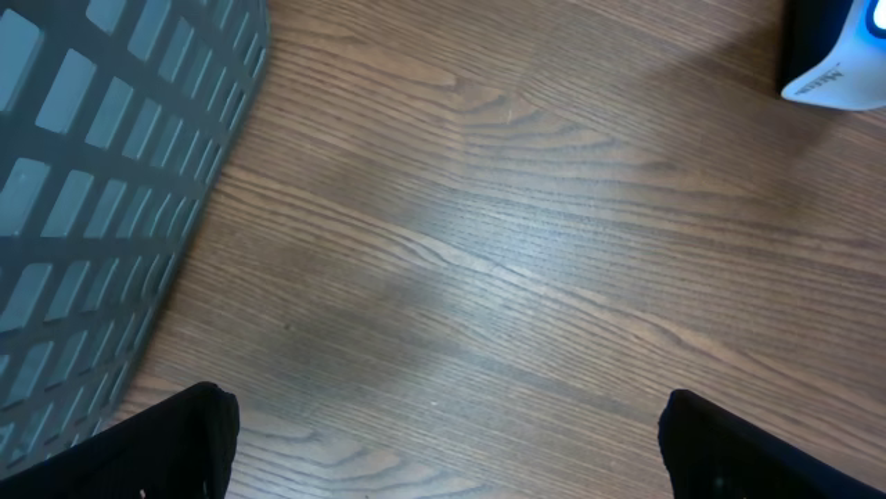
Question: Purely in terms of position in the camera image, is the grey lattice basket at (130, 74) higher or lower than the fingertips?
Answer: Higher.

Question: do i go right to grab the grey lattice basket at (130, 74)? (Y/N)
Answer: N.

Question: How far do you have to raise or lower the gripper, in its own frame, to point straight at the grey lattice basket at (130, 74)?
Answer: 58 mm up.

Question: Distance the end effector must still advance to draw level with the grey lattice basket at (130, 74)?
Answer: 108 mm.

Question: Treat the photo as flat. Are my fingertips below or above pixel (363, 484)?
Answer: Above.

